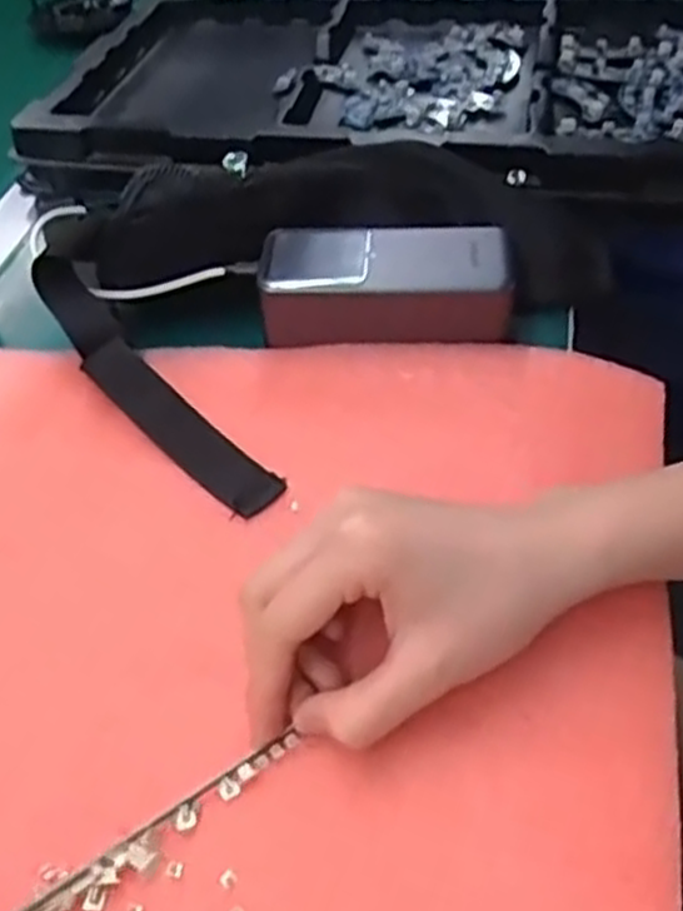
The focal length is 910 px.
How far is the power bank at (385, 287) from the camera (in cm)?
47.9
